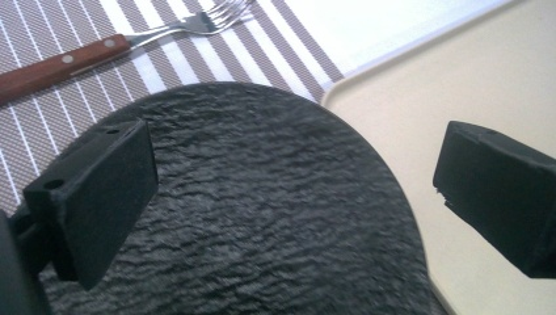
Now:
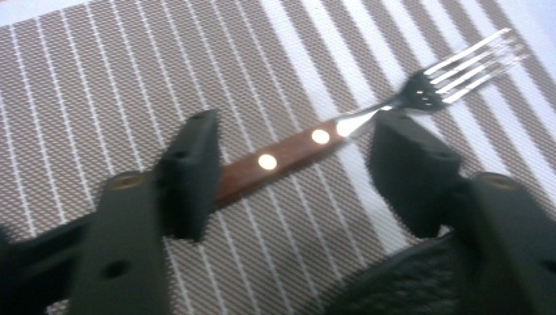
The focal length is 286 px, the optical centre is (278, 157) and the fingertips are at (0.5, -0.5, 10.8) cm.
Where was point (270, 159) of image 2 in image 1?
[70, 57]
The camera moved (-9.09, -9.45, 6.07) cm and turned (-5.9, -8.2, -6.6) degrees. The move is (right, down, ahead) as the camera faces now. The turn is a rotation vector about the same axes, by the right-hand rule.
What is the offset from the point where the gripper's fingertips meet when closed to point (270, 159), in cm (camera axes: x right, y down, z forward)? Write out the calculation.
Same point in image 1: (70, 57)
Lens distortion: small
Without the rotation = (70, 57) rotated by (5.9, 8.2, 6.6) degrees = (133, 12)
Parallax in y = 12 - 159 = -147 px
Pixels from centre = 12 - 157 = -145 px
Depth = (focal length * move down - pixels from centre * move ahead) / parallax = (286 * (-9.45) - (-145) * 6.07) / (-147) = (-2702.7 - (-880.15)) / (-147) = -1822.55 / (-147) = 12.4 cm
Right of the camera = (x - centre x) * depth / focal length = (270 - 278) * 12.4 / 286 = -0.3 cm
Down from the camera = (y - centre y) * depth / focal length = (159 - 157) * 12.4 / 286 = 0.1 cm
From the fingertips = (right, down, depth) - fingertips = (-0.3, 0.1, 12.4) - (0.5, -0.5, 10.8) = (-0.8, 0.6, 1.6) cm
Between the fingers? maybe
